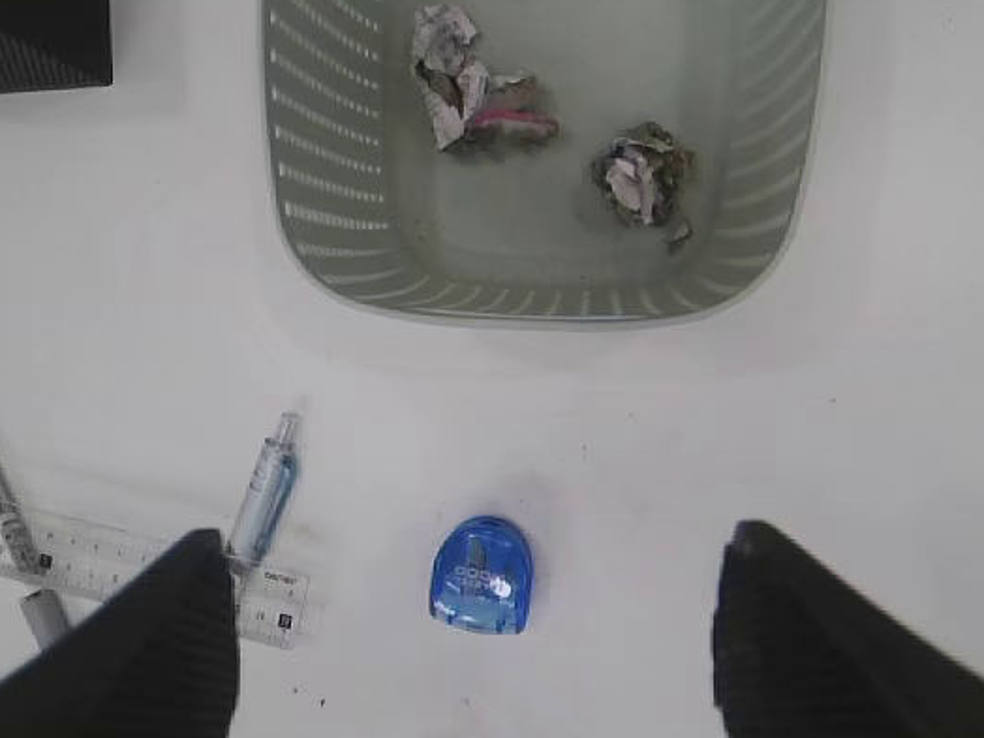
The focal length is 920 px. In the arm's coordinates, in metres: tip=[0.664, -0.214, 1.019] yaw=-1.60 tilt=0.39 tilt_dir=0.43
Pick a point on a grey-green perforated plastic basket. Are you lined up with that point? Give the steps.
Grey-green perforated plastic basket: pixel (697, 38)
Spot straight below the gripper: (567, 378)
Gap right in the image ≈ 0.046 m
Gap up in the image ≈ 0.122 m
Image right, in the arm's axes = (cos(yaw), sin(yaw)) = (cos(-1.60), sin(-1.60)) = (-0.029, -1.000)
Image up, in the arm's axes = (-sin(yaw), cos(yaw)) = (1.000, -0.029)
Move = gap right × image right + gap up × image up = 0.046 × (-0.029, -1.000) + 0.122 × (1.000, -0.029) = (0.121, -0.050) m
Goal = tip + move = (0.664, -0.214) + (0.121, -0.050) = (0.785, -0.264) m
Length of the move = √(0.121² + (-0.050)²) = 0.131 m
Lined up (within 0.02 m)? 0.131 ≥ 0.02, so no
